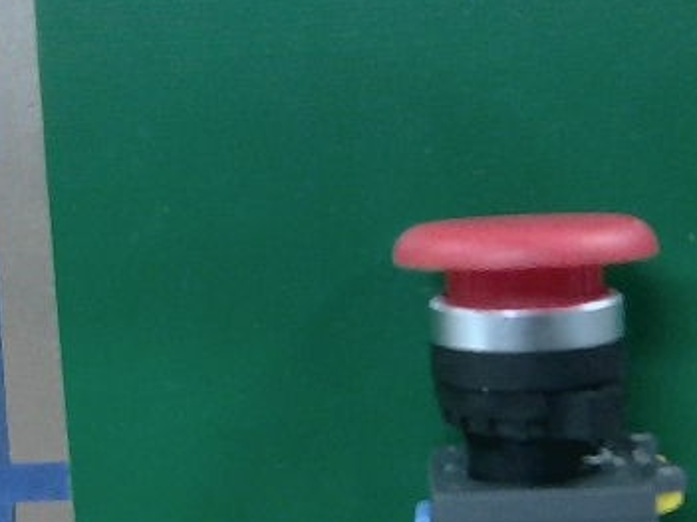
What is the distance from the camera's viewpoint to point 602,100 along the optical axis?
0.508ft

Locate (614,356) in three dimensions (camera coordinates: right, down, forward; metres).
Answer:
(0.038, 0.013, 0.129)

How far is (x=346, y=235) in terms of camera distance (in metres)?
0.16

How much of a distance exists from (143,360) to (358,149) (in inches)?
2.04

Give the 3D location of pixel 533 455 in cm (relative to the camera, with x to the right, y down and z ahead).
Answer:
(2.6, 2.7, 12.8)

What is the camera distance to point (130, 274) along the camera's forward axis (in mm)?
160

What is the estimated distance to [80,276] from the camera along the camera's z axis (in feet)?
0.53

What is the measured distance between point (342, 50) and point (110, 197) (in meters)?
0.05

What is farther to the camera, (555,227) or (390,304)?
(390,304)

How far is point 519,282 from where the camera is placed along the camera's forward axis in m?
0.13

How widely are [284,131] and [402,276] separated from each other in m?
0.03

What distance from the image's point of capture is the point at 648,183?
0.15 meters

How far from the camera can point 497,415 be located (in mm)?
129

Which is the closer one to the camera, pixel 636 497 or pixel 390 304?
pixel 636 497

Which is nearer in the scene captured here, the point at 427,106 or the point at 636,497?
the point at 636,497

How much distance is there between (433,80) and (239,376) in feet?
0.20

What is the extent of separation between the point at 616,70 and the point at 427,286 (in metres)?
0.05

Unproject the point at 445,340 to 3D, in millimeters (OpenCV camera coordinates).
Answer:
(14, 11, 133)

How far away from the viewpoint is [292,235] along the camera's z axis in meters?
0.16

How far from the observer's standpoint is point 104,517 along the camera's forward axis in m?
0.16

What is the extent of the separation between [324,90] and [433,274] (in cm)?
3.6
